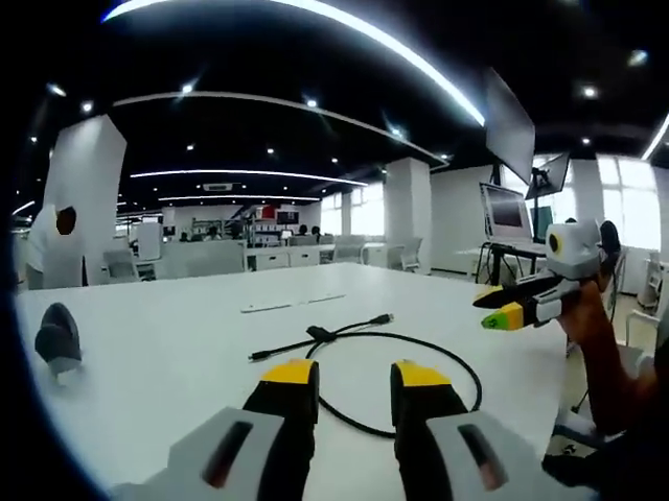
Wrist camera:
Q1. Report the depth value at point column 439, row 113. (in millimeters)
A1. Looks like 3022 mm.

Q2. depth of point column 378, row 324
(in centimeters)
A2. 45.1 cm or so.

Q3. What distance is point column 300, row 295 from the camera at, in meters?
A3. It's 0.668 m away.

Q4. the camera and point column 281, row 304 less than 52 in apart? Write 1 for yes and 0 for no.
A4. 1

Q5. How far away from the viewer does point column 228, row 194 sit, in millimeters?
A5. Somewhere near 6139 mm.

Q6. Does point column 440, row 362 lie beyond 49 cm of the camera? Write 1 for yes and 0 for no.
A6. 0

